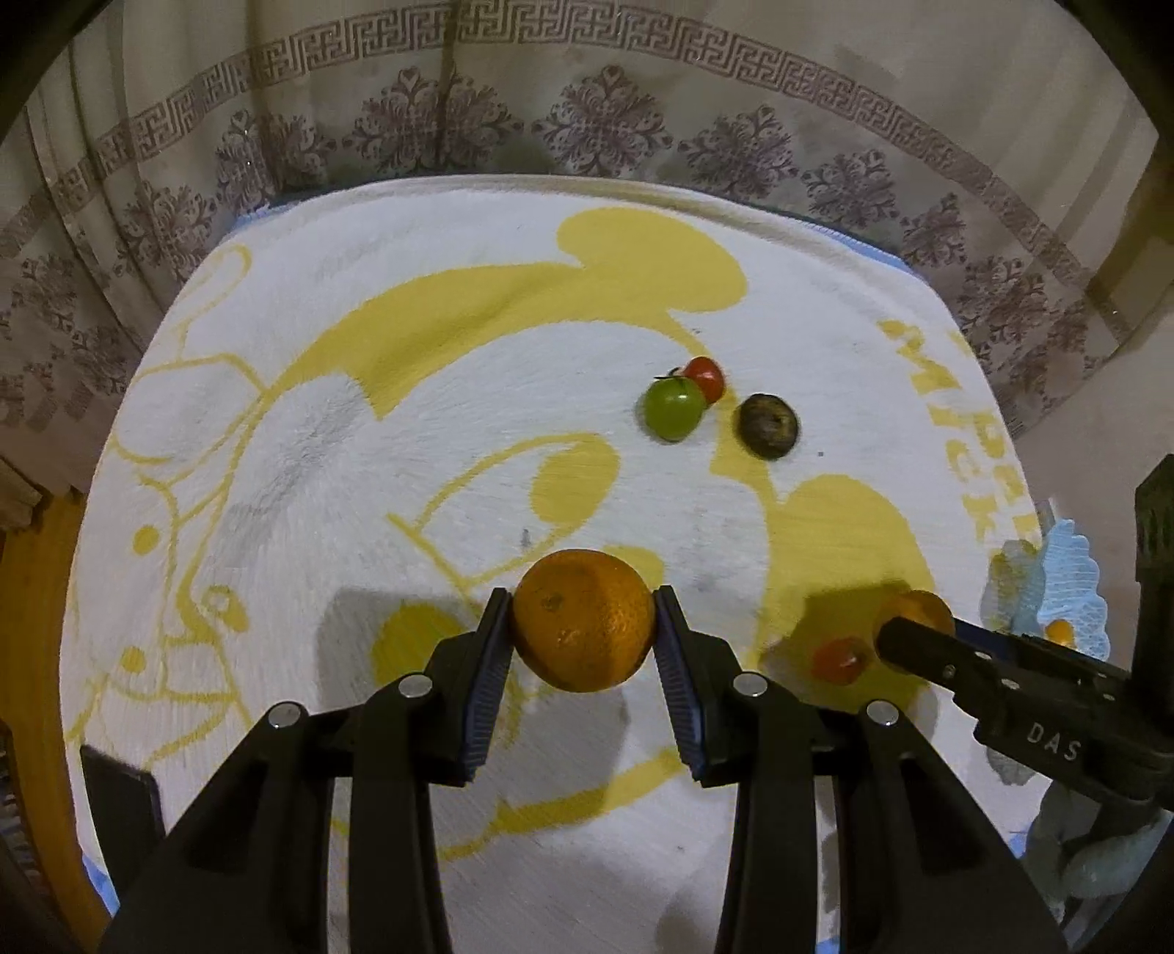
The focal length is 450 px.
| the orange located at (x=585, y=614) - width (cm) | 3.6 |
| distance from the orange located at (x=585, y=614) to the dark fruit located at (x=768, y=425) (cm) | 18.5 |
